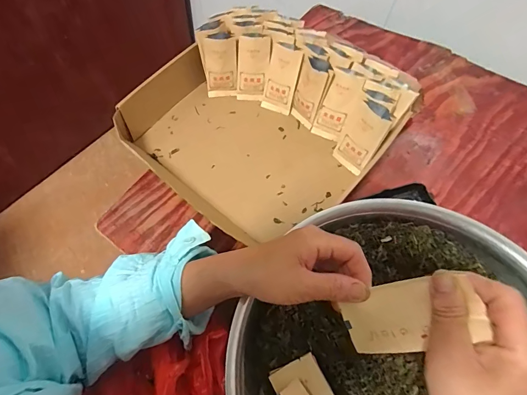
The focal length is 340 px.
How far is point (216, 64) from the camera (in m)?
0.545
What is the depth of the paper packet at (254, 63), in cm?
55.6
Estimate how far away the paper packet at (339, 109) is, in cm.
51.7
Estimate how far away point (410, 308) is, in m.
0.272
